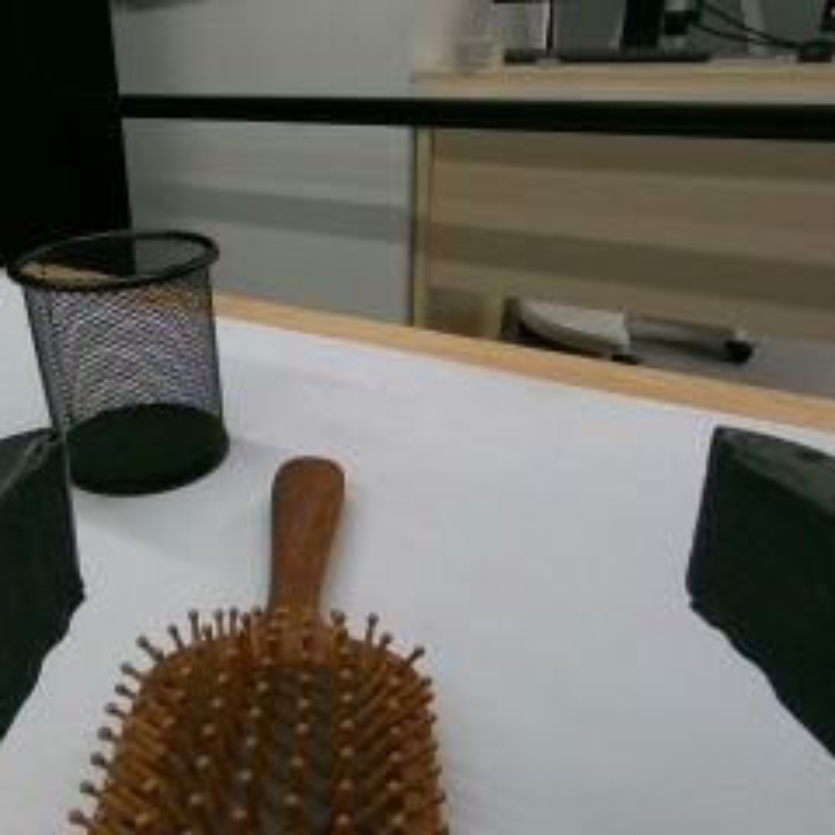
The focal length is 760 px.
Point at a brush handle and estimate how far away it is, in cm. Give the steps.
Location: (307, 488)
Edge pixels: (271, 533), (330, 535)
Size in pixels = √((330 − 271)² + (535 − 533)²) = 59 px
Real size ≈ 2.2 cm
Depth = focal length × real size / size in pixels = 760 × 2.2 / 59 = 28.3 cm
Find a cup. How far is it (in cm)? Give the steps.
Location: (120, 297)
Edge pixels: (41, 367), (218, 357)
Size in pixels = √((218 − 41)² + (367 − 357)²) = 177 px
Real size ≈ 7.6 cm
Depth = focal length × real size / size in pixels = 760 × 7.6 / 177 = 32.6 cm
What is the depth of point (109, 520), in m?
0.32
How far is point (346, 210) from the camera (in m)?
1.60
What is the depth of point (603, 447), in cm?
36.7
